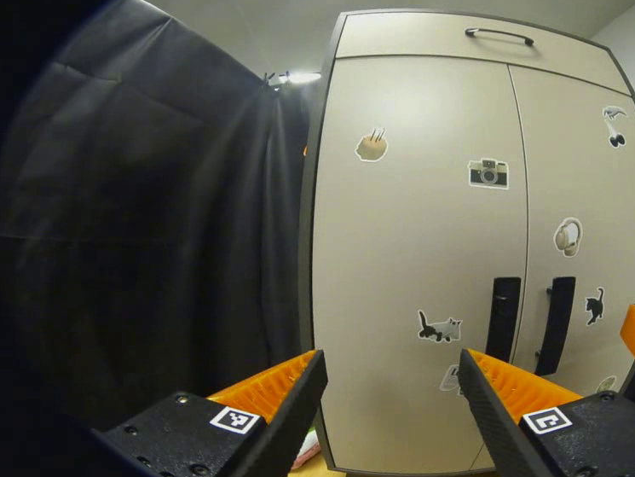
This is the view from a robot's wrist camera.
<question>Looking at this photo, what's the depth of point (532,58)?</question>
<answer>Roughly 21.5 cm.</answer>
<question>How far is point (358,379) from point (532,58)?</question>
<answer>Just about 56.5 cm.</answer>
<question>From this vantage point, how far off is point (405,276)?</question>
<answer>Its depth is about 28.0 cm.</answer>
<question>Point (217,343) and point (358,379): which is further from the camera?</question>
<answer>Looks like point (217,343).</answer>
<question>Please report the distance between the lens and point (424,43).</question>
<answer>I'd say 27.0 cm.</answer>
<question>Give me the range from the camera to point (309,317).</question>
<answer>Roughly 31.2 cm.</answer>
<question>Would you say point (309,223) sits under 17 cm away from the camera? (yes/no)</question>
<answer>No.</answer>
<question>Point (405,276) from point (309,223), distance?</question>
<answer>About 12.6 cm apart.</answer>
